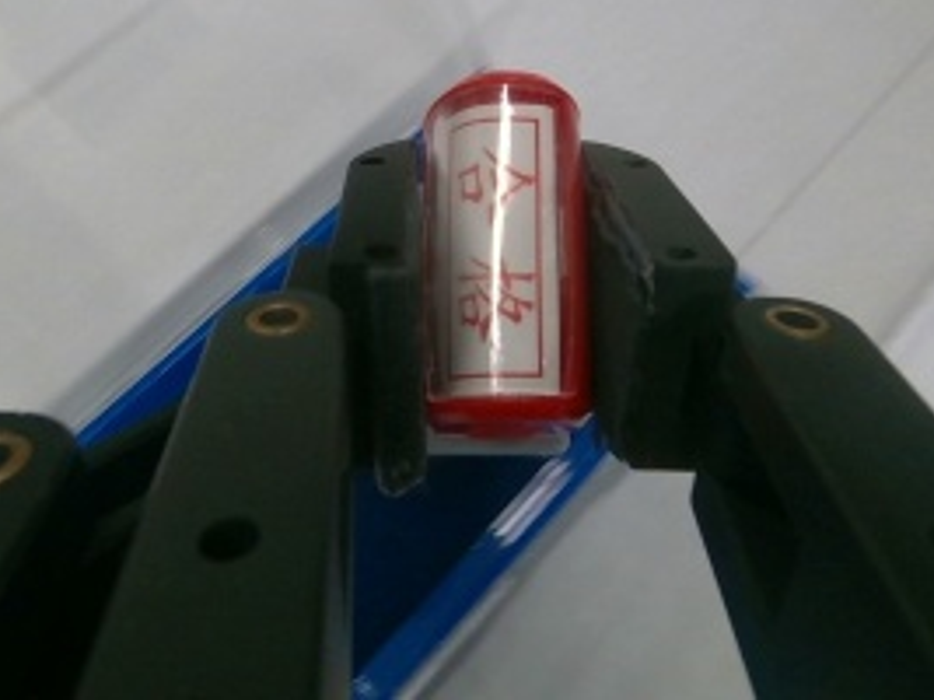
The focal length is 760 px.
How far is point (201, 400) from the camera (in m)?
0.067
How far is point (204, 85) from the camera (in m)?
0.209
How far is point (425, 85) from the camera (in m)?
0.207
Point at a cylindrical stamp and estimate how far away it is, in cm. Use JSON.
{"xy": [501, 169], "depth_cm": 10.3}
